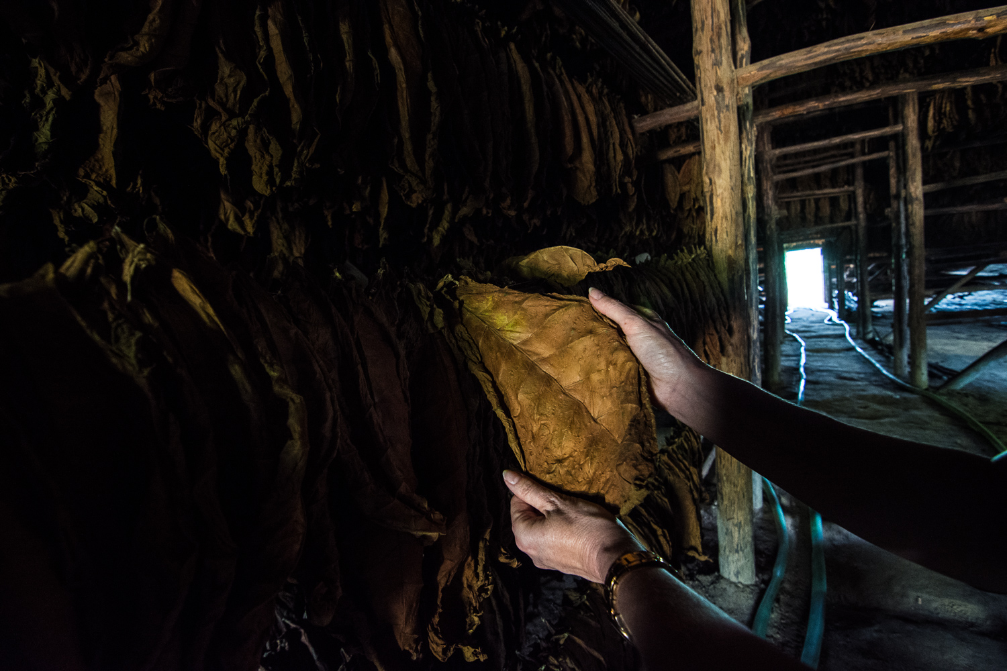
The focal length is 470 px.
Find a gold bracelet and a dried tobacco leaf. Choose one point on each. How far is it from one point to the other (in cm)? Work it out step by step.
Gold bracelet: pixel (622, 570), depth ~ 38.4 cm
Dried tobacco leaf: pixel (561, 390), depth ~ 44.3 cm
Difference in the image plane ~ 14.8 cm
Depth difference = 44.3 - 38.4 = 5.9 cm
Total distance = sqrt(difference in the image plane**2 + depth difference**2) = sqrt(14.8**2 + 5.9**2) = 15.9 cm
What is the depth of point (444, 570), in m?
0.465
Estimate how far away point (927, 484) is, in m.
0.375
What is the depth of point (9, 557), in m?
0.226
